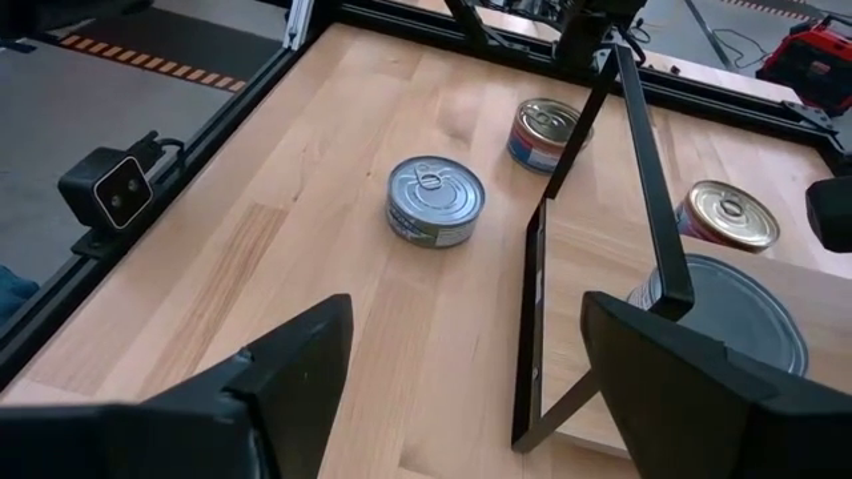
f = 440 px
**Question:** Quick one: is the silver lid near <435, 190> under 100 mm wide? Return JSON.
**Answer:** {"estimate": true}

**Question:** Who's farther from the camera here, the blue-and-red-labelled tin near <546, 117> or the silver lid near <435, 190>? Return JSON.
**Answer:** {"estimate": "blue-and-red-labelled tin"}

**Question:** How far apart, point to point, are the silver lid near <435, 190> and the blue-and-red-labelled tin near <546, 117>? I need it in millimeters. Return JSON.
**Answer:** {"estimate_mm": 171}

